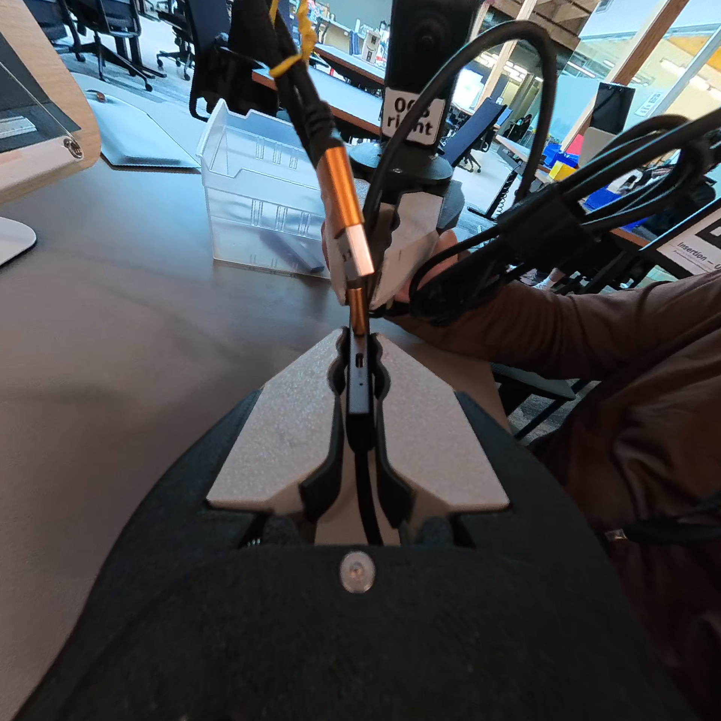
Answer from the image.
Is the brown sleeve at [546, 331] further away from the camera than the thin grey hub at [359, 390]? yes
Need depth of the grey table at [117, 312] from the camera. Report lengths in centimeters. Looks like 24.5 cm.
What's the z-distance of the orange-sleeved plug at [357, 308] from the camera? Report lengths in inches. I'd say 4.9 in.
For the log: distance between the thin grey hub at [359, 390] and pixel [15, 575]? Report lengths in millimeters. Best guess: 179 mm.
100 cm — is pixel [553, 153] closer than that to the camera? no
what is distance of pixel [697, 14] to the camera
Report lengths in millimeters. It's about 3461 mm away.
